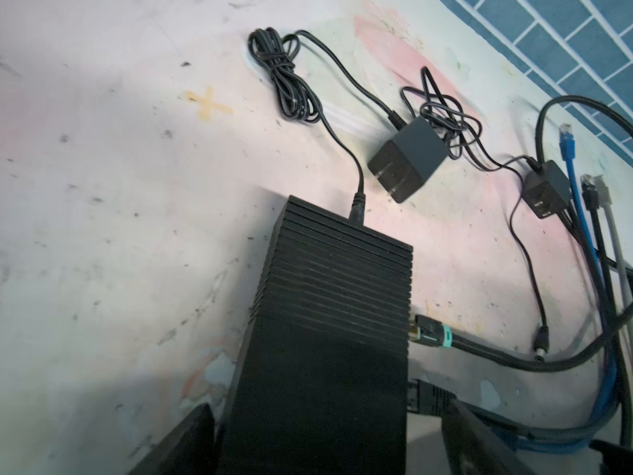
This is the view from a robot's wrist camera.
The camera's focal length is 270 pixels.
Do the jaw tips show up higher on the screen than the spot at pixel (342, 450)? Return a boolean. true
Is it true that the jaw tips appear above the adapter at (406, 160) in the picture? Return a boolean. false
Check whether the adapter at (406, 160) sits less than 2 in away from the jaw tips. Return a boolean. false
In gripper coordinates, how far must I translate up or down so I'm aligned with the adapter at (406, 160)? up: 2.5 in
